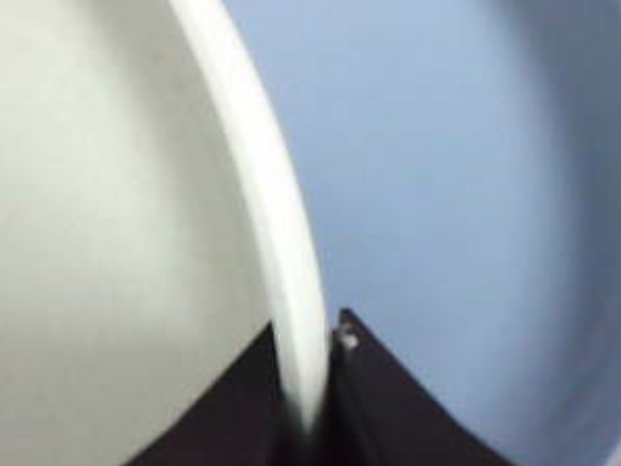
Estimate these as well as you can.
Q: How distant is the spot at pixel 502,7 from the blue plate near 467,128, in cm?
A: 3 centimeters.
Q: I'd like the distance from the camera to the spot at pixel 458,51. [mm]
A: 229 millimeters.
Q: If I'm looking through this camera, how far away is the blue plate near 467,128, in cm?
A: 23 centimeters.
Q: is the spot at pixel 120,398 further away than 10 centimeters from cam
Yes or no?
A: Yes.
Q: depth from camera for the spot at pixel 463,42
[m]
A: 0.23 meters.
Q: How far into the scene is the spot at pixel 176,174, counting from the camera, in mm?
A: 150 millimeters.
